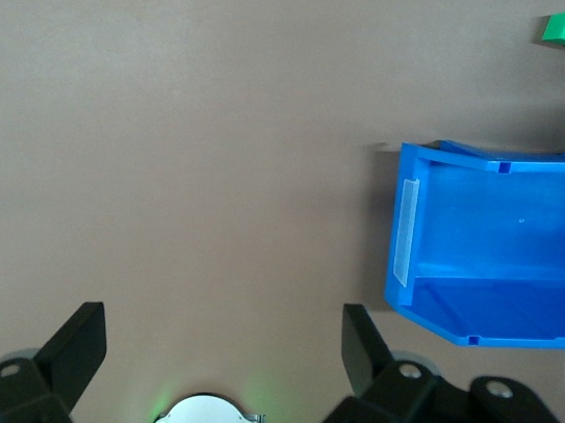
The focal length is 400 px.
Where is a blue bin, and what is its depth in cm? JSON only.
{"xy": [483, 267], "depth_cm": 62.8}
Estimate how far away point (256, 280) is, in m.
0.650
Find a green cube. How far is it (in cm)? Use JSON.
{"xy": [562, 30], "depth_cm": 52.1}
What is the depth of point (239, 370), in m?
0.690
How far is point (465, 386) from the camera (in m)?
0.681
